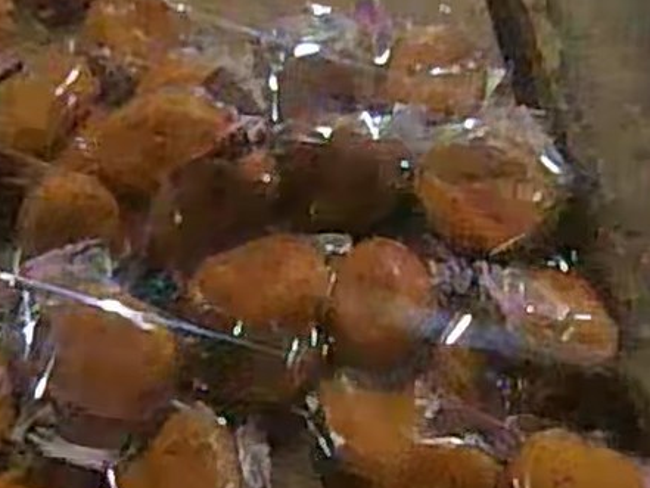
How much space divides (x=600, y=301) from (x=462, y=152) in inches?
4.92

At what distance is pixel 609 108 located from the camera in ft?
2.074

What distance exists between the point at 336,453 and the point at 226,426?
66 mm

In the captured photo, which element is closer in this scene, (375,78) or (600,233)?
(600,233)

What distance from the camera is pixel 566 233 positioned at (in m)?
0.610

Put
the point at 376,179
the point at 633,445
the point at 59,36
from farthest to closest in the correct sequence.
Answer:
the point at 59,36 > the point at 376,179 > the point at 633,445

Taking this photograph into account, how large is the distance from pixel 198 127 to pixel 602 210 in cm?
24.7

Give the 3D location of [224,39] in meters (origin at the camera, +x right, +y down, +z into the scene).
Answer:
(-0.068, -0.139, 0.709)

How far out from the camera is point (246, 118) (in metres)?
0.641

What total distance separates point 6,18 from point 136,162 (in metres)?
0.180

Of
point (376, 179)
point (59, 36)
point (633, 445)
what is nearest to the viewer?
point (633, 445)

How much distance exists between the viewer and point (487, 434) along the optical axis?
567 mm

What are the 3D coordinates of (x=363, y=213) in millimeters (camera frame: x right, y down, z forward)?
(23, -19, 628)

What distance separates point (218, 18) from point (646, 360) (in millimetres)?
370

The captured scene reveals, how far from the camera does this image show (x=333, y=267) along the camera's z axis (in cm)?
61.9

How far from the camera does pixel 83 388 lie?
1.964ft

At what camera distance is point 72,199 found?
2.102 feet

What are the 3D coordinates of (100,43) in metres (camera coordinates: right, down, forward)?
(-0.152, -0.136, 0.717)

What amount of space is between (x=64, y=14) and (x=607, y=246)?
1.326 ft

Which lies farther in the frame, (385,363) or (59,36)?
(59,36)

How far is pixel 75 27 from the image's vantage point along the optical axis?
726mm

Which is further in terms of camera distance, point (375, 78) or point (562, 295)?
point (375, 78)

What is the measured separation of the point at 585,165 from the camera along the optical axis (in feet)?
2.026
